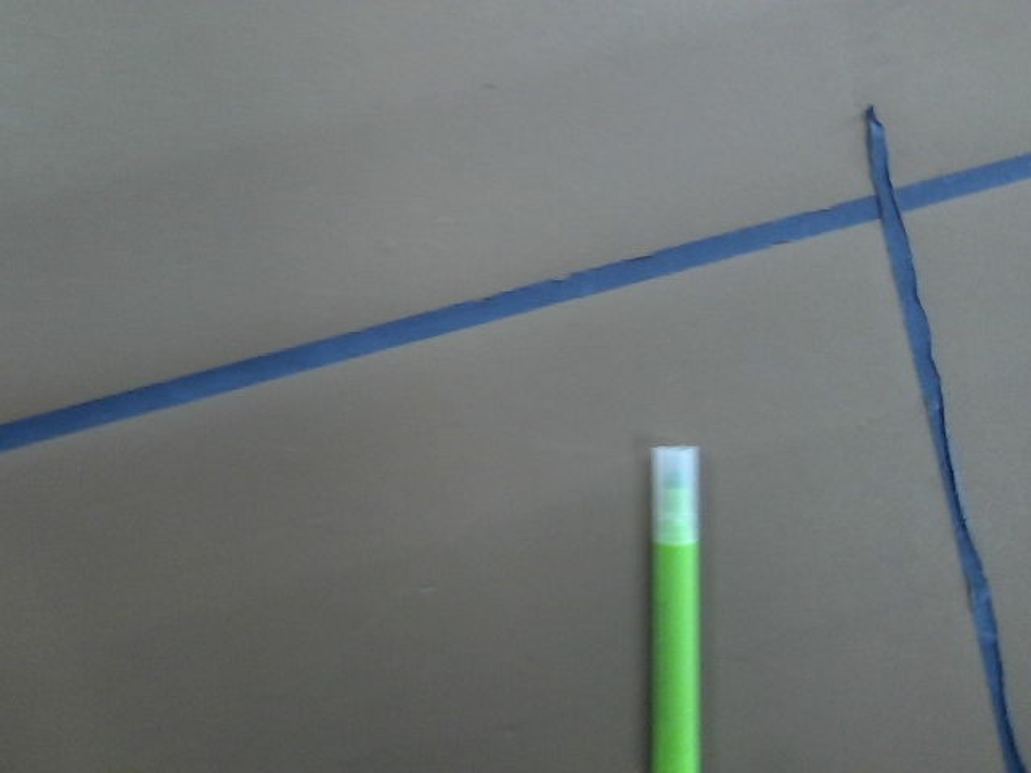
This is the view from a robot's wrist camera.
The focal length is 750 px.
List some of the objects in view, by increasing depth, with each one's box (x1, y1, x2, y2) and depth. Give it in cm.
blue tape strip: [0, 155, 1031, 453], 27.5 cm
blue tape strip: [867, 108, 1026, 773], 29.9 cm

